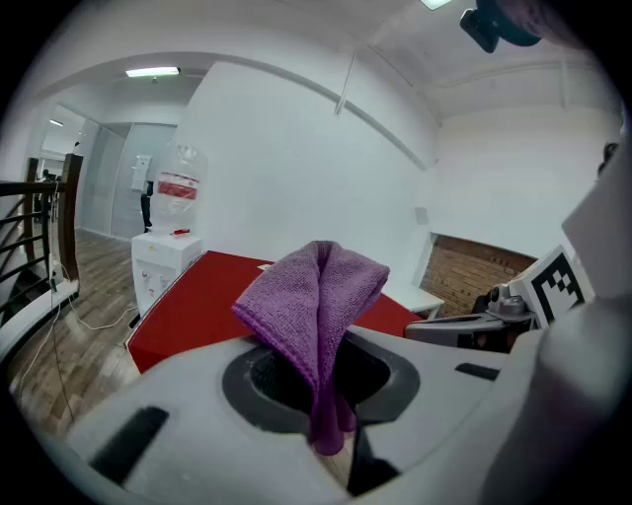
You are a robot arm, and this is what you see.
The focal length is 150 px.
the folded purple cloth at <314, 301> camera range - 85 millimeters.
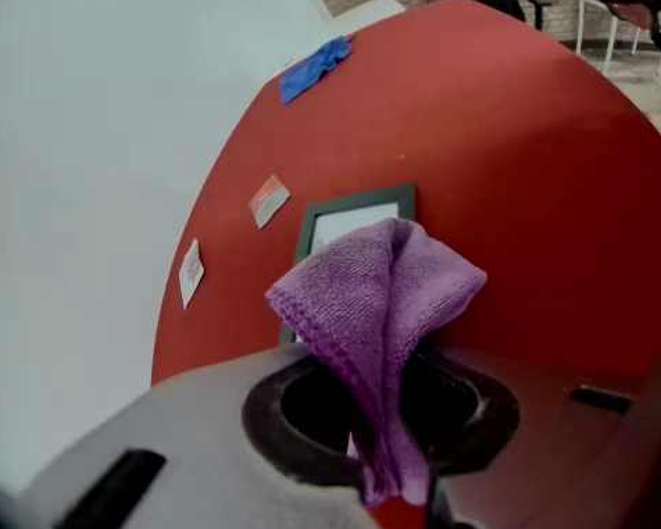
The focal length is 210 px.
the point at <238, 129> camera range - 542 millimeters.
